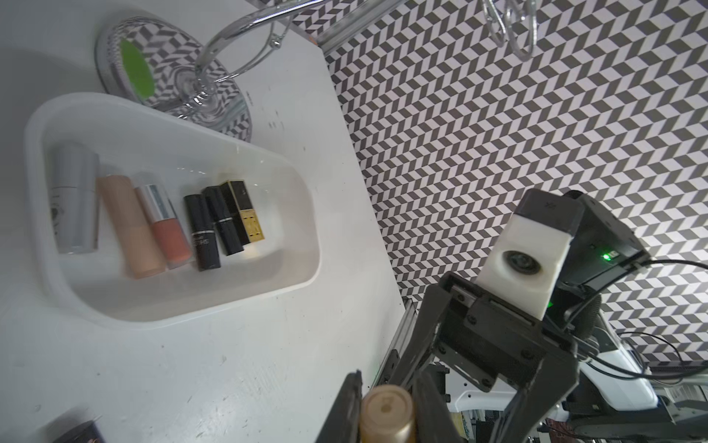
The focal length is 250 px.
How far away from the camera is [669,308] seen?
0.609 metres

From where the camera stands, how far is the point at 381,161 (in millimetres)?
733

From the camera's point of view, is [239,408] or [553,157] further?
[553,157]

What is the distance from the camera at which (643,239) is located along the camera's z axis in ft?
1.904

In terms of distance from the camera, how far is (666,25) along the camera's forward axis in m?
0.465

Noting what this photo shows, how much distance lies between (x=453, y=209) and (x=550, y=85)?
0.334 metres

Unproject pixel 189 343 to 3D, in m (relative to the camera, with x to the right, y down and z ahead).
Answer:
(-0.192, 0.101, 0.254)

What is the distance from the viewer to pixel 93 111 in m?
0.183

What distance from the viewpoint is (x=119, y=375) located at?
20.5cm

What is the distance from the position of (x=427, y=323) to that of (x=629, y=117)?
2.204 feet

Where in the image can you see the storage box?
[183, 307]

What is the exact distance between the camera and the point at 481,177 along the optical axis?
0.657m

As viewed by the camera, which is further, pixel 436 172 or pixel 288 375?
pixel 436 172

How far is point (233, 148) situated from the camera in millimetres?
285

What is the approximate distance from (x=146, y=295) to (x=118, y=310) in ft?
0.073

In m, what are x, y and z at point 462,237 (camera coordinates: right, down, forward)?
(0.254, -0.003, 0.724)

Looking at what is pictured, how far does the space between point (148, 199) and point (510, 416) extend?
0.336 metres

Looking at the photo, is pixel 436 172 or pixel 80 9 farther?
pixel 436 172
